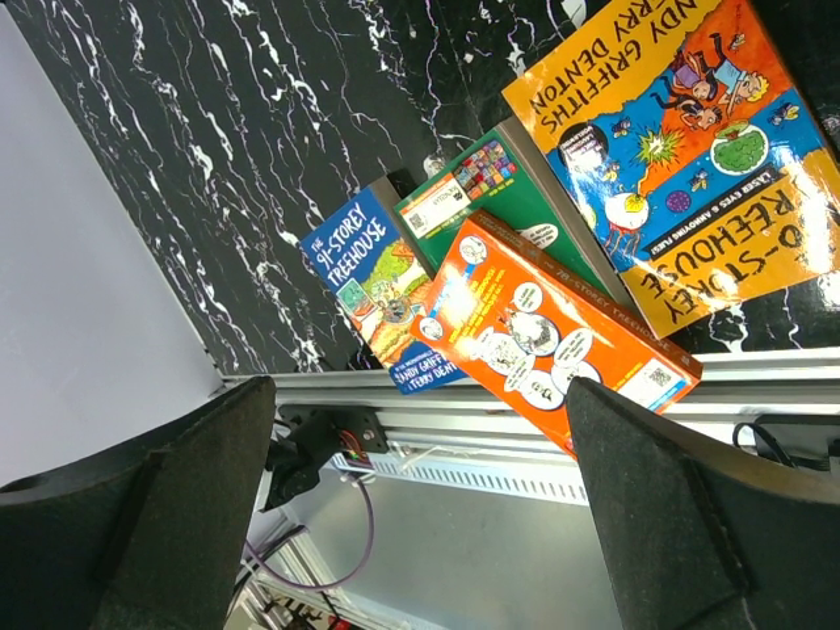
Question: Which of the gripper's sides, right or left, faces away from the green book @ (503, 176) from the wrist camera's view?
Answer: left

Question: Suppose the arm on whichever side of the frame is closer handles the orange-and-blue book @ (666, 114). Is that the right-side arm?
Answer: yes

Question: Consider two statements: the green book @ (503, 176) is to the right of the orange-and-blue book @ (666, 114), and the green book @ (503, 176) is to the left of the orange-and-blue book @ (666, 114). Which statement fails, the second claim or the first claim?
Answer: the first claim

